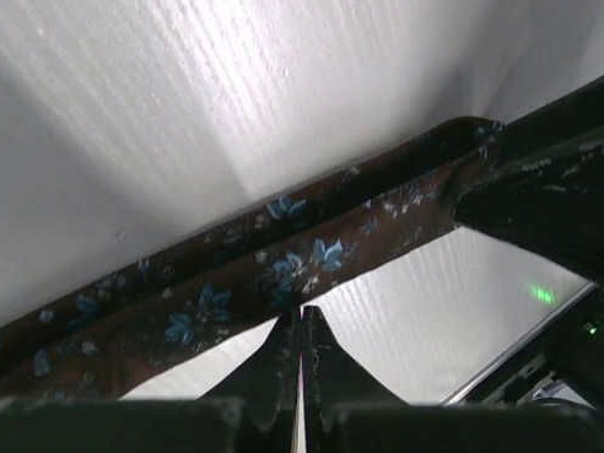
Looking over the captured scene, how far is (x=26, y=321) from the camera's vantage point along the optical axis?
0.12m

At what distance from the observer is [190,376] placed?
0.17 metres

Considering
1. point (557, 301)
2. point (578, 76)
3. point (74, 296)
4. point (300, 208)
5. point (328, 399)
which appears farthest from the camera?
point (557, 301)

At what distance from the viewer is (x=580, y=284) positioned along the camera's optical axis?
317 millimetres

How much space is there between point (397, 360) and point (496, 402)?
4.98 inches

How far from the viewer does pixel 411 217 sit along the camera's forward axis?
146 mm

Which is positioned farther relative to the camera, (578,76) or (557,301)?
(557,301)

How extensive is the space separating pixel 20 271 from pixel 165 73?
60 mm

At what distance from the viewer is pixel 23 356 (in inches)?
4.59

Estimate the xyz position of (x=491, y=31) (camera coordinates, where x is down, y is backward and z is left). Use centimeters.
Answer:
(-6.2, -15.5, -6.0)

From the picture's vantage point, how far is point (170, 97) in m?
0.11

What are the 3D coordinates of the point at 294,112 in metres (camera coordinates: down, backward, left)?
(-0.031, -0.133, 0.002)

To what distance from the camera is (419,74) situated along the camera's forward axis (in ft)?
0.49

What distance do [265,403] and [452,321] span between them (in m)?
0.20

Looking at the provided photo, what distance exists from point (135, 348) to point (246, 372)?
0.05 metres

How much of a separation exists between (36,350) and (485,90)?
0.16 meters

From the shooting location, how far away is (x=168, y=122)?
0.384ft

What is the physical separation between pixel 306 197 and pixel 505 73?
0.282 feet

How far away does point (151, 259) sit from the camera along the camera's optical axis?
0.425 ft

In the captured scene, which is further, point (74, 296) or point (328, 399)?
point (74, 296)

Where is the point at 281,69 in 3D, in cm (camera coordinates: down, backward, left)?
(-4.0, -12.5, 0.5)

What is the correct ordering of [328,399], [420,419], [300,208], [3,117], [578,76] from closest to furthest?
[420,419] → [328,399] → [3,117] → [300,208] → [578,76]

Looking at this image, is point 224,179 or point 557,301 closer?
point 224,179
